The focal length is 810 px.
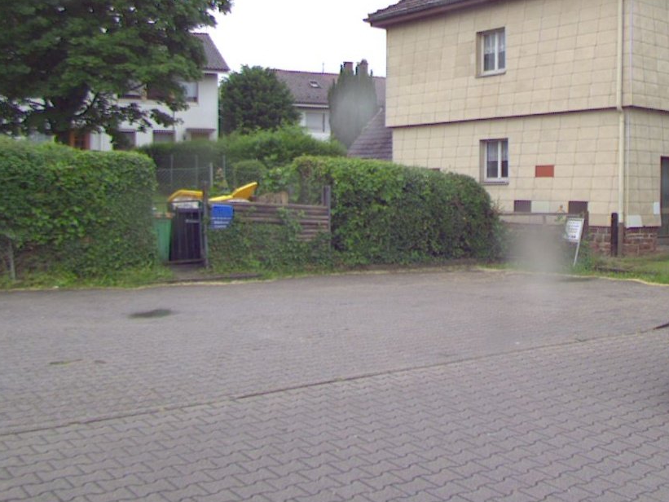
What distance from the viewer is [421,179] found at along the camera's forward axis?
16921mm

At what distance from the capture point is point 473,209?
1772 centimetres

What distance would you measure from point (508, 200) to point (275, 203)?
7296 mm

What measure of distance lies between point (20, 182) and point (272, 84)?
42.7m

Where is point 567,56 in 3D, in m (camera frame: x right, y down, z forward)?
(5.31, -4.25, 17.79)

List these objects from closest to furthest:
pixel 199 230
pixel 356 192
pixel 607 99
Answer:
pixel 199 230, pixel 356 192, pixel 607 99

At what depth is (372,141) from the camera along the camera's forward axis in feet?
94.6

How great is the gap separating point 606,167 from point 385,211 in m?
5.20

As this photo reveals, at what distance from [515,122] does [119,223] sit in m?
10.3

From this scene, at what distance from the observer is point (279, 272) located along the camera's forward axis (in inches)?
574

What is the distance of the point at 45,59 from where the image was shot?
30.8 metres

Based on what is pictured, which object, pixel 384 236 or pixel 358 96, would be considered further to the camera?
pixel 358 96

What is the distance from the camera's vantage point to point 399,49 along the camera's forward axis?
886 inches

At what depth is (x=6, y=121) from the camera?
1205 inches

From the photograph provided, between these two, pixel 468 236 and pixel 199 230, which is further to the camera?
pixel 468 236

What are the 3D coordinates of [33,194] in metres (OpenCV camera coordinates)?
(-4.34, -0.81, 12.38)

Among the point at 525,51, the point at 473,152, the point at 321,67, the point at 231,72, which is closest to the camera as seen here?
the point at 525,51

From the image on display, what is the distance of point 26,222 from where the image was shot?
487 inches

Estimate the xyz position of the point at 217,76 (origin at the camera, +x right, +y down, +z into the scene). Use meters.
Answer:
(-6.24, -9.18, 44.76)

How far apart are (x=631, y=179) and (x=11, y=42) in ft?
67.1

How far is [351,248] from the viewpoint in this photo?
1584cm

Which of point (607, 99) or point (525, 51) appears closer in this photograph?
point (607, 99)

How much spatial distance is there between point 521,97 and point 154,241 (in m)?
9.48
